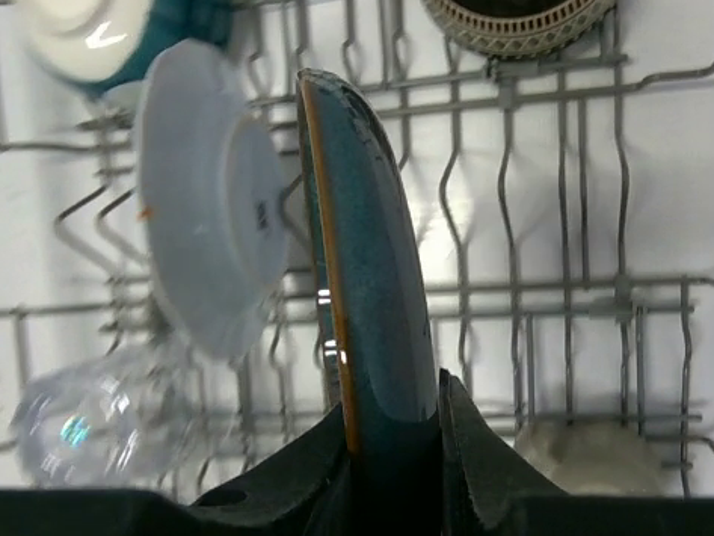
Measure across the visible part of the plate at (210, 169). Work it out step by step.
Actual span ~ 14.5 cm
Opposite edges: (190, 42), (238, 363)
Span in pixels = sqrt((238 - 190)**2 + (363 - 42)**2) = 325 px
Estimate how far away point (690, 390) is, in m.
0.316
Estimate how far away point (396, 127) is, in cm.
33.5
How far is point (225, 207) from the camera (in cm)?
24.4
